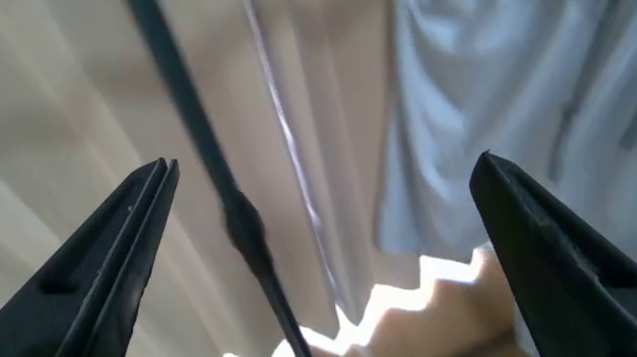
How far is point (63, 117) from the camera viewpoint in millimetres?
415

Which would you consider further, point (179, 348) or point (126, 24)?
point (179, 348)

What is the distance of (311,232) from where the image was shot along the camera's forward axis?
692 millimetres

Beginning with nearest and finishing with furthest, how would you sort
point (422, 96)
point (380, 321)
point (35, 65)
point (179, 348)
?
point (35, 65) → point (422, 96) → point (179, 348) → point (380, 321)

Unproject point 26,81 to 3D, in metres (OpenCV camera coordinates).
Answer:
(-0.287, -0.096, 0.381)

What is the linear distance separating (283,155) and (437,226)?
0.917 feet

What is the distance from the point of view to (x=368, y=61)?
0.544 metres

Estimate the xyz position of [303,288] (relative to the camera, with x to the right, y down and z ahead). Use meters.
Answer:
(-0.031, 0.214, 0.785)

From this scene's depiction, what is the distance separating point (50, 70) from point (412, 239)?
61.2 centimetres

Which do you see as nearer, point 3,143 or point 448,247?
point 3,143

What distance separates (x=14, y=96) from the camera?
1.267 feet

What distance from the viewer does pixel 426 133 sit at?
1.850ft

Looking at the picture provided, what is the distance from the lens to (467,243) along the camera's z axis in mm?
668

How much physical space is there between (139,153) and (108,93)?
0.085 meters

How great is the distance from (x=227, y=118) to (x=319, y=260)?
1.152ft

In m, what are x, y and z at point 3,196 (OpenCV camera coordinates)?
(-0.363, 0.021, 0.442)

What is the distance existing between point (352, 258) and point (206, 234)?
300mm

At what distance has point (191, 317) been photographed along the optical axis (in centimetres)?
70.7

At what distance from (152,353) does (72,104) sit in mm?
515

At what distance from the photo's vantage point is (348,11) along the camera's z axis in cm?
49.4

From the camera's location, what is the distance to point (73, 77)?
0.401 metres

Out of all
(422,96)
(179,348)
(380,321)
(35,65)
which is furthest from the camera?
(380,321)

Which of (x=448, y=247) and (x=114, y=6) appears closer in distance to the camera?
(x=114, y=6)
